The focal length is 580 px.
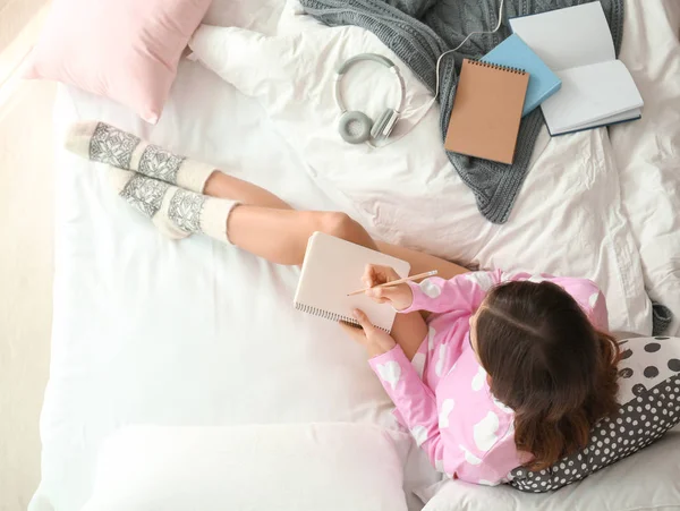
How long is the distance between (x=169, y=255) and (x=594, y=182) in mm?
822

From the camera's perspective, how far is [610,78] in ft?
3.70

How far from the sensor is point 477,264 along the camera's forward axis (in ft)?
3.77

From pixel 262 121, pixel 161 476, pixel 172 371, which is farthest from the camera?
pixel 262 121

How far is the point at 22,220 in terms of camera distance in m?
1.44

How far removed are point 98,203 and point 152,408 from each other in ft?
1.50

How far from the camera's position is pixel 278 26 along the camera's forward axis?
1299mm

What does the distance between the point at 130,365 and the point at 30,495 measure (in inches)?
18.9

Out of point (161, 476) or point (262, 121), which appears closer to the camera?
point (161, 476)

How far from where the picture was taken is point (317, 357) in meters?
1.05

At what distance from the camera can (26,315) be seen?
1.38 m

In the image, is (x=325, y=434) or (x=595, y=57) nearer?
(x=325, y=434)

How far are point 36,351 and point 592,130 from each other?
1.30 meters

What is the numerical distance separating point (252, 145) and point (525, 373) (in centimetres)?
77

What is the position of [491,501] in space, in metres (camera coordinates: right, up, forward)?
(0.22, -0.36, 0.85)

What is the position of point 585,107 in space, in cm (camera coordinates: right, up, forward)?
(47, 29, 111)

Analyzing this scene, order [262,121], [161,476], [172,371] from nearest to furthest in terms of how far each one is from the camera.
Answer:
[161,476], [172,371], [262,121]

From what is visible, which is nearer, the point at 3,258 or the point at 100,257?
the point at 100,257

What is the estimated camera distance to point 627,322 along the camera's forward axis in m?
1.02

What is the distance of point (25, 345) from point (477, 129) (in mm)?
1130

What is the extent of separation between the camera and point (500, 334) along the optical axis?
76 cm

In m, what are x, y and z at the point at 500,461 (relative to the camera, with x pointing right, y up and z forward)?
(0.24, -0.31, 0.88)

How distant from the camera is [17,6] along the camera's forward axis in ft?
5.34
